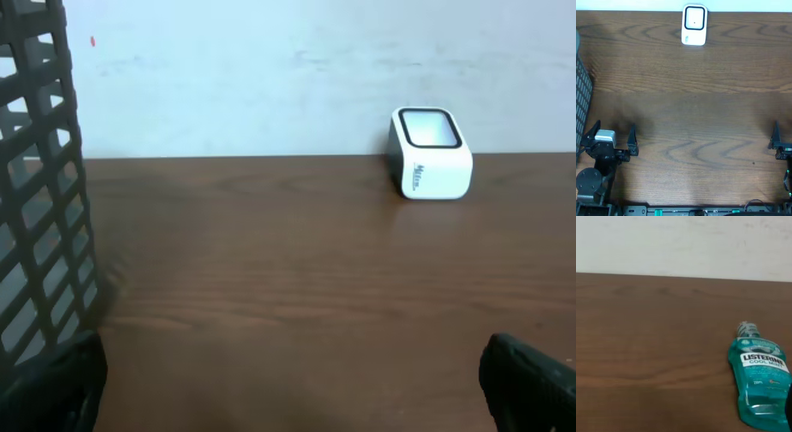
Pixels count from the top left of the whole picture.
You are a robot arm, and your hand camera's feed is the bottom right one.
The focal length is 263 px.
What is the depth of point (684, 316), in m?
0.476
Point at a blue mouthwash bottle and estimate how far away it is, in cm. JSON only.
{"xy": [759, 377], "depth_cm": 30.5}
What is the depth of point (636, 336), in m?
0.413
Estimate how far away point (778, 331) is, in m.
0.458
